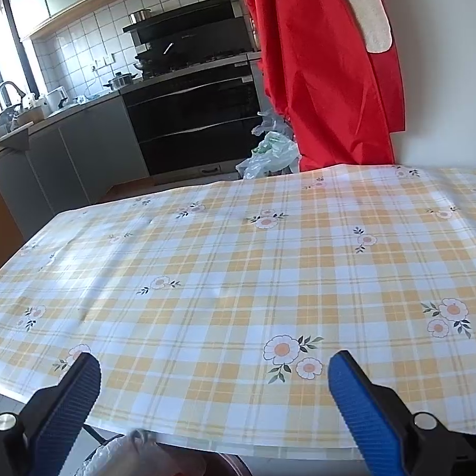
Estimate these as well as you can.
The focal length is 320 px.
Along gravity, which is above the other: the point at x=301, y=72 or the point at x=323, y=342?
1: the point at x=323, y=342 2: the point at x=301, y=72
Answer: 2: the point at x=301, y=72
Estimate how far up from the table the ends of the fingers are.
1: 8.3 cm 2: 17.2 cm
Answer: 2: 17.2 cm
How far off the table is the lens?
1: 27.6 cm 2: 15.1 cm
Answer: 1: 27.6 cm
